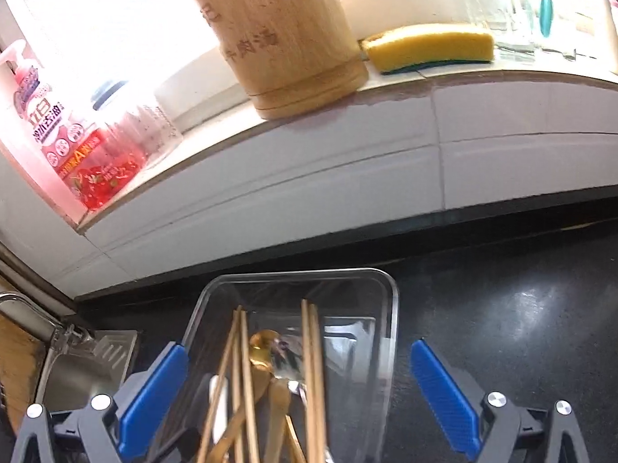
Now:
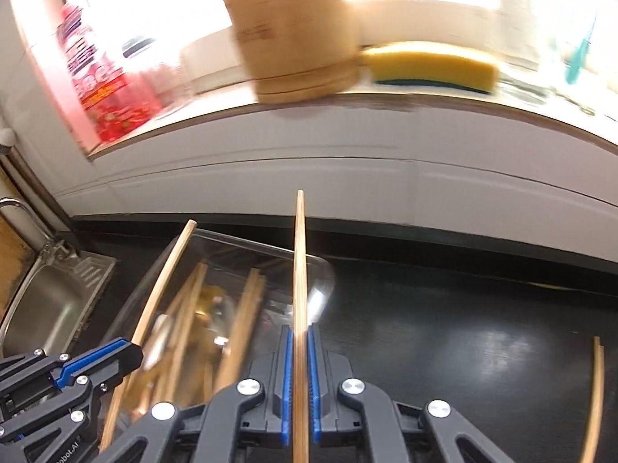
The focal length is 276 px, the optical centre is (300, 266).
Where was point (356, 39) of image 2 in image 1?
[354, 34]
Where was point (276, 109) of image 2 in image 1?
[289, 122]
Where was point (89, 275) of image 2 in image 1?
[112, 354]
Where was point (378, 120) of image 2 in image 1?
[399, 111]
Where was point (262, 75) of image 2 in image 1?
[269, 88]
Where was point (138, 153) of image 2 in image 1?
[135, 212]
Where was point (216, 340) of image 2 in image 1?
[289, 387]
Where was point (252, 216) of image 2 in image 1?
[280, 246]
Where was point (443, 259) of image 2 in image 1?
[483, 234]
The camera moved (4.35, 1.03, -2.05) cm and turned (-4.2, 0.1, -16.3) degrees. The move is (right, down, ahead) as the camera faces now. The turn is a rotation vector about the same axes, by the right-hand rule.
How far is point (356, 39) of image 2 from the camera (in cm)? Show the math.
Match in image 1: (354, 34)
Lens distortion: too large to triangulate
Depth by eye ≈ 15.3 cm
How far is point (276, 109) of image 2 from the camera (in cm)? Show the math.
Match in image 1: (289, 122)
Lens distortion: too large to triangulate
Depth by eye ≈ 19.7 cm
